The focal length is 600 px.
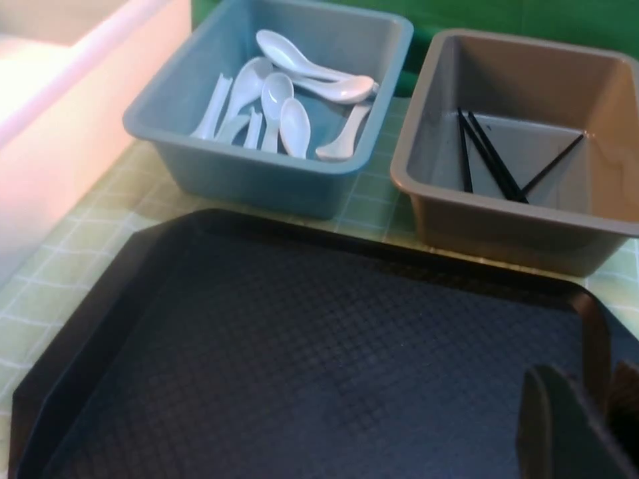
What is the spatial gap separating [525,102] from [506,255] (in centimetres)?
24.4

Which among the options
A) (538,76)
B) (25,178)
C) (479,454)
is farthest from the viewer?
(538,76)

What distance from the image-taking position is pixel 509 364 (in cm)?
46.2

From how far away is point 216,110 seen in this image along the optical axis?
0.665 metres

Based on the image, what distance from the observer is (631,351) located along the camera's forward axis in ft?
1.409

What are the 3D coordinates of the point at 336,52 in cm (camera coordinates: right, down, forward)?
(2.1, -22.3, 72.6)

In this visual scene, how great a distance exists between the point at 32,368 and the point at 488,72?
53.6cm

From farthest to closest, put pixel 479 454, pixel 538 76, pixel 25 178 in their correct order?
pixel 538 76, pixel 25 178, pixel 479 454

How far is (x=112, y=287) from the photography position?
0.500 meters

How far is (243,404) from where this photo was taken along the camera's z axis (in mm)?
452

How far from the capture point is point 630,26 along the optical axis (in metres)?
0.627

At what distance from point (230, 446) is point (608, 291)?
1.133 ft

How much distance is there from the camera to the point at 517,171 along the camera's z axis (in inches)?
25.25

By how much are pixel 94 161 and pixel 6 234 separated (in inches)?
4.71

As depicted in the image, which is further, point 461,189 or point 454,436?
point 461,189

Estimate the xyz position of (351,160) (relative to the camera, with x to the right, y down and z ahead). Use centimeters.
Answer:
(2.8, -6.9, 52.6)

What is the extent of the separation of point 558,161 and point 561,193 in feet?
0.180

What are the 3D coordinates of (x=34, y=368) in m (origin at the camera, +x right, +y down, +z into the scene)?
(-0.199, 0.091, 0.443)

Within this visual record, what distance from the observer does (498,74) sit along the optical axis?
674 mm

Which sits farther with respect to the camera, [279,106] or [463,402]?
[279,106]

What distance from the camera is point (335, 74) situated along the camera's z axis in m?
0.735

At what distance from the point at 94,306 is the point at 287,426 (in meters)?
0.179

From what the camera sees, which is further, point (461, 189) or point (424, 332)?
point (461, 189)
